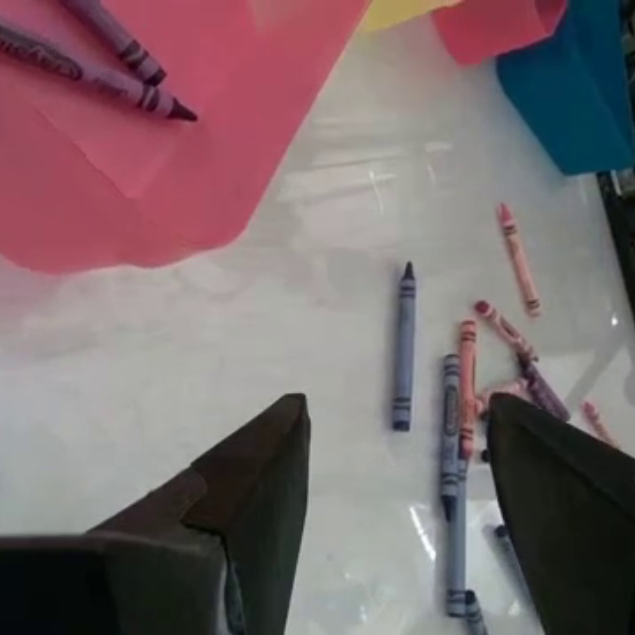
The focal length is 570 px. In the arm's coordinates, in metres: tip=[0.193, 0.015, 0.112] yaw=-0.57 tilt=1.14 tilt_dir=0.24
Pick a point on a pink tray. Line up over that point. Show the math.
Pink tray: at (90, 186)
Spot straight below the gripper: (84, 463)
Error right in the picture ≈ -0.046 m
Error up in the picture ≈ 0.044 m
Picture right, in the arm's axes = (cos(yaw), sin(yaw)) = (cos(-0.57), sin(-0.57)) = (0.842, -0.540)
Picture up, in the arm's axes = (-sin(yaw), cos(yaw)) = (0.540, 0.842)
Move = error right × picture right + error up × picture up = -0.046 × (0.842, -0.540) + 0.044 × (0.540, 0.842) = (-0.015, 0.062) m
Goal = tip + move = (0.193, 0.015) + (-0.015, 0.062) = (0.178, 0.077) m
Length of the move = √((-0.015)² + 0.062²) = 0.064 m
Lined up already (within 0.02 m)? 0.064 ≥ 0.02, so no
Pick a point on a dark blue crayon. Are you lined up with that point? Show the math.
Dark blue crayon: at (404, 343)
Spot straight below the gripper: (84, 463)
Error right in the picture ≈ 0.155 m
Error up in the picture ≈ 0.078 m
Picture right, in the arm's axes = (cos(yaw), sin(yaw)) = (cos(-0.57), sin(-0.57)) = (0.842, -0.540)
Picture up, in the arm's axes = (-sin(yaw), cos(yaw)) = (0.540, 0.842)
Move = error right × picture right + error up × picture up = 0.155 × (0.842, -0.540) + 0.078 × (0.540, 0.842) = (0.173, -0.018) m
Goal = tip + move = (0.193, 0.015) + (0.173, -0.018) = (0.366, -0.003) m
Length of the move = √(0.173² + (-0.018)²) = 0.174 m
Lined up (within 0.02 m)? 0.174 ≥ 0.02, so no
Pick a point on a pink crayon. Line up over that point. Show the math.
Pink crayon: at (507, 221)
Spot straight below the gripper: (84, 463)
Error right in the picture ≈ 0.310 m
Error up in the picture ≈ 0.224 m
Picture right, in the arm's axes = (cos(yaw), sin(yaw)) = (cos(-0.57), sin(-0.57)) = (0.842, -0.540)
Picture up, in the arm's axes = (-sin(yaw), cos(yaw)) = (0.540, 0.842)
Move = error right × picture right + error up × picture up = 0.310 × (0.842, -0.540) + 0.224 × (0.540, 0.842) = (0.382, 0.021) m
Goal = tip + move = (0.193, 0.015) + (0.382, 0.021) = (0.575, 0.036) m
Length of the move = √(0.382² + 0.021²) = 0.383 m
Lined up already (within 0.02 m)? 0.383 ≥ 0.02, so no
